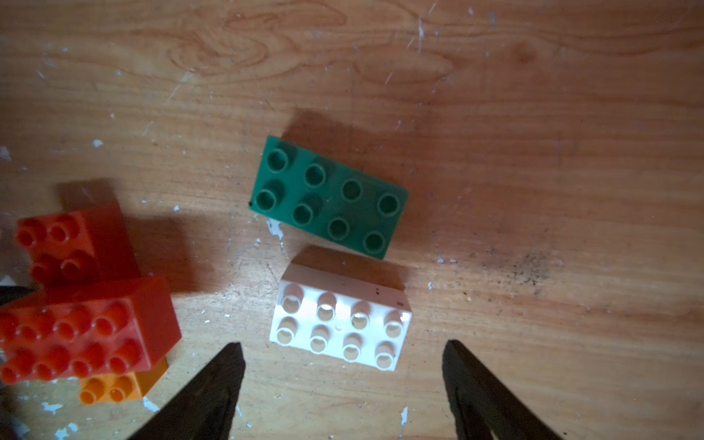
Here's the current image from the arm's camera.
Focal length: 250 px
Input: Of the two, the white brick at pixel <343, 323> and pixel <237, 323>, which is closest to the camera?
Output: white brick at pixel <343, 323>
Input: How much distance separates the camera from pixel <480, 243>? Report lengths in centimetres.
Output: 12.9
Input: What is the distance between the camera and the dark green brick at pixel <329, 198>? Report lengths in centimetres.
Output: 10.6
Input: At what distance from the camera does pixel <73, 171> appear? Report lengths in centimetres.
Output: 12.9
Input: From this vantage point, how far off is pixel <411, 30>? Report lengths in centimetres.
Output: 11.1
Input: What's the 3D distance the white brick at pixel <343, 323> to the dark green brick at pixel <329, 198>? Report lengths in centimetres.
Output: 5.8
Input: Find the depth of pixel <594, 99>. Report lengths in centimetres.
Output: 11.4
